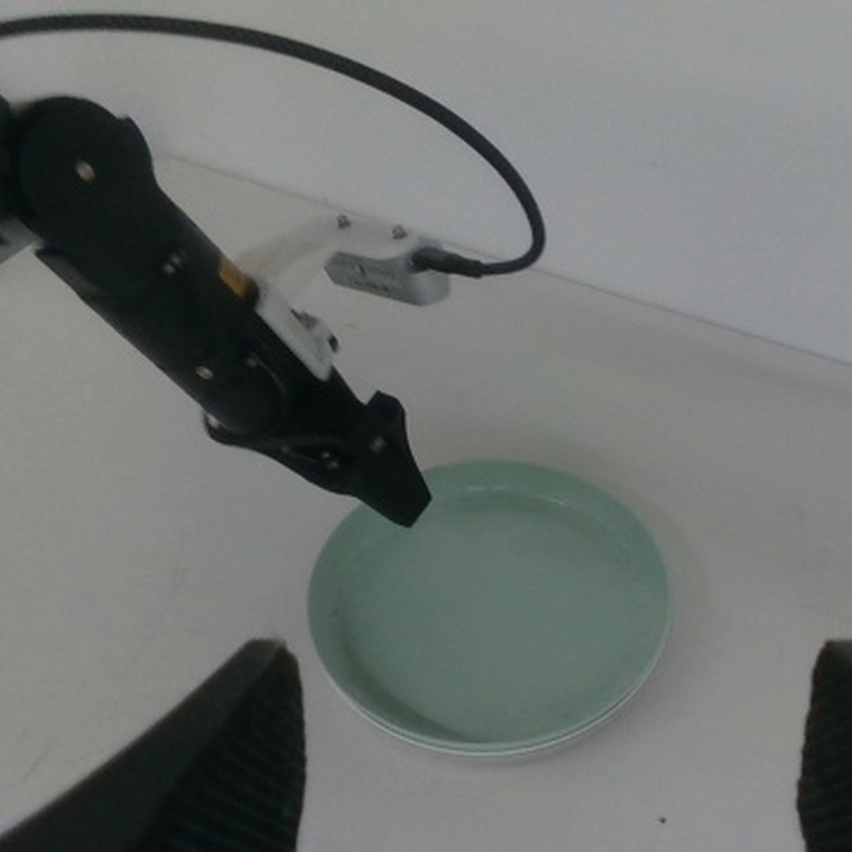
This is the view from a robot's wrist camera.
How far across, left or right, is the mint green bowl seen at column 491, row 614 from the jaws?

Left: 1.0 cm.

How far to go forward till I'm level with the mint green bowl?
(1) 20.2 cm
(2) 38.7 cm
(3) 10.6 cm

2

